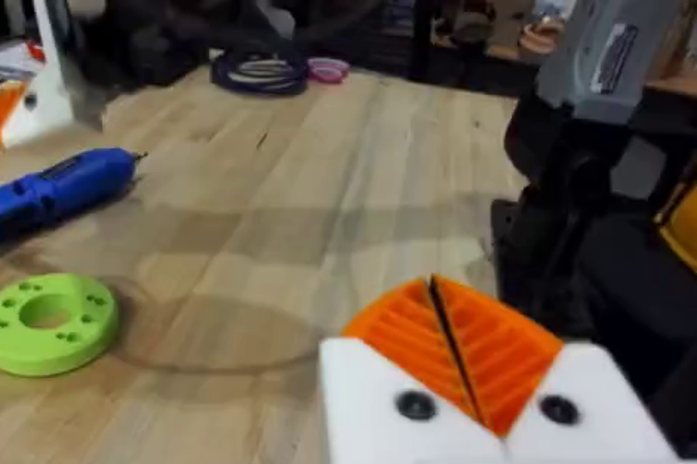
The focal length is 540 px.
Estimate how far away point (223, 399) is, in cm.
34.7
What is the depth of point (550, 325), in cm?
42.4
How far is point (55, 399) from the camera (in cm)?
33.4
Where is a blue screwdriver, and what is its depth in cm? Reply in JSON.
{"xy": [48, 194], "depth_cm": 45.8}
